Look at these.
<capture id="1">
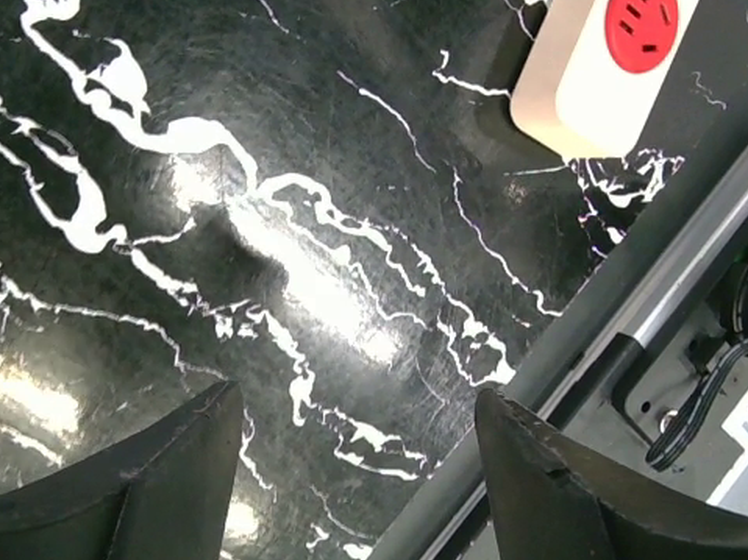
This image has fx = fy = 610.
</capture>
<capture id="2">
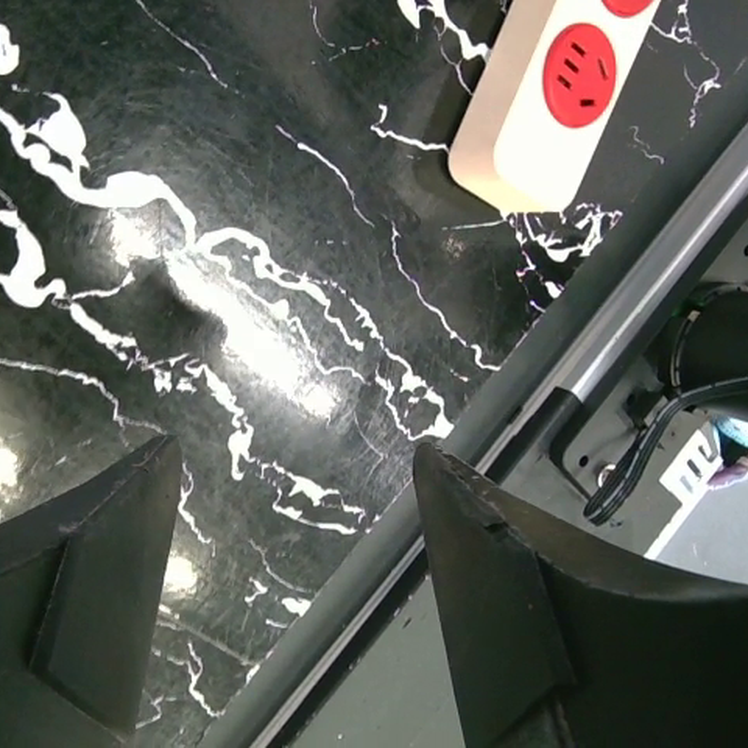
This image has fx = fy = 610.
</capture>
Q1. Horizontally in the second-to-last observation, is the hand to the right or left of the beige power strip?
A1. left

